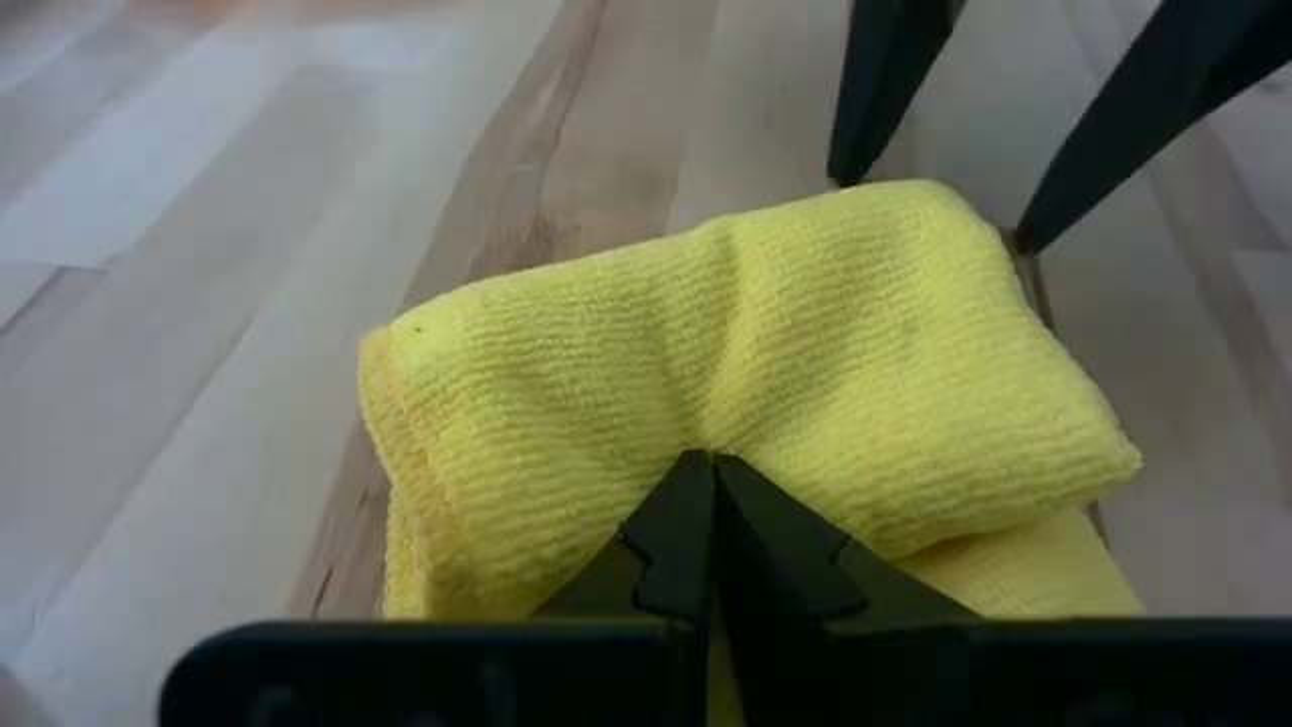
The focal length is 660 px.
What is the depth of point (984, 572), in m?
0.095
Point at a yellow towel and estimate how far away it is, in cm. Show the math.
Pixel: (810, 336)
Edge pixels: (362, 401), (1101, 396)
Size in pixels = √((1101 − 362)² + (401 − 396)²) = 739 px
True size ≈ 10.8 cm
Depth = focal length × true size ÷ size in pixels = 660 × 10.8 ÷ 739 = 9.6 cm
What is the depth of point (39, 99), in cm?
18.4
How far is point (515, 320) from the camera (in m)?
0.099
